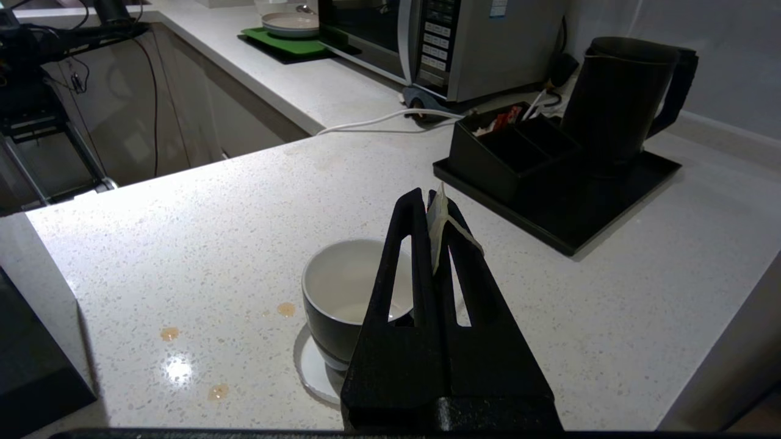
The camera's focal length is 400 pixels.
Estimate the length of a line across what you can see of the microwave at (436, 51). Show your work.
Actual size ~ 51.8 cm
Opposite edges: (332, 51), (554, 51)
Size in the image = 554 - 332 = 222 px
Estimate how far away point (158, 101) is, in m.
1.56
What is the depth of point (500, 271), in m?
0.46
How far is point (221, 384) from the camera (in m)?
0.33
